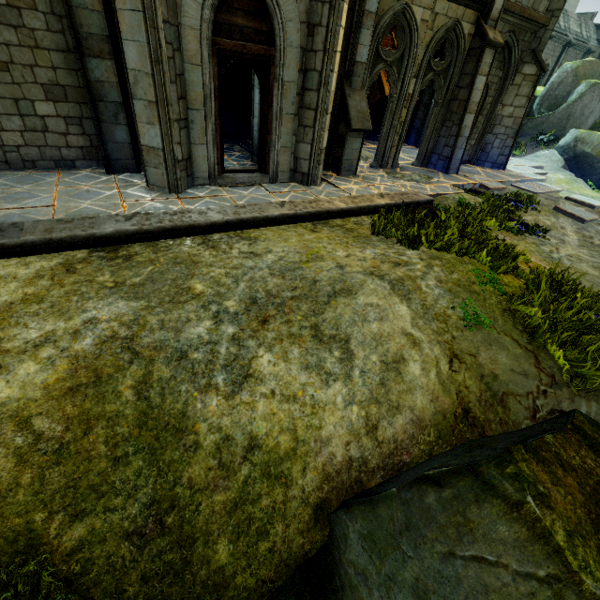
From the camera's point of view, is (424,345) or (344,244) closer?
(424,345)

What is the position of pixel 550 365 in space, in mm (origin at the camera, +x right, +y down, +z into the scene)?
(3202, 832, 3830)

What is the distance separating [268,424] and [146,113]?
6.09 meters

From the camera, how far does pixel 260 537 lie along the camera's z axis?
10.1 feet

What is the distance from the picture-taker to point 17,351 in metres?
3.22

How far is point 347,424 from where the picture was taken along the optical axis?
3320mm

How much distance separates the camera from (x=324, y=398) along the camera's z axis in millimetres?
3377

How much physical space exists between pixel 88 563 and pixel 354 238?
5.58 metres

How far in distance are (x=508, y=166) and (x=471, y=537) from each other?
17211 millimetres

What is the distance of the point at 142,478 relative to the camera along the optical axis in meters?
2.91

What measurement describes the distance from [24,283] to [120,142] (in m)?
4.66

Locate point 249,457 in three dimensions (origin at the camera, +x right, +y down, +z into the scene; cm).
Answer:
(-53, 166, 317)

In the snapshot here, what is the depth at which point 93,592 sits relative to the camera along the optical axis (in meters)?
2.50

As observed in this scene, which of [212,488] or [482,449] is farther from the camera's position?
[212,488]

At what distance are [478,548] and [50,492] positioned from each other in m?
3.47

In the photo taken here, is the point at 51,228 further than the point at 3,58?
No

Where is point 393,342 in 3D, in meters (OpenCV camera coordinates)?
(1.14, 0.52, 3.68)

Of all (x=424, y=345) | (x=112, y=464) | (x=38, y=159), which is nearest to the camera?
(x=112, y=464)

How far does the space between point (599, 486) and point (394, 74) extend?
1088 cm

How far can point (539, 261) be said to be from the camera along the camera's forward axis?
702cm

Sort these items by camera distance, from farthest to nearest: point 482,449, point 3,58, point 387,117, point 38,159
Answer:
1. point 387,117
2. point 38,159
3. point 3,58
4. point 482,449

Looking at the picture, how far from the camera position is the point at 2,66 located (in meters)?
6.00

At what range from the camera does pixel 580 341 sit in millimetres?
3738
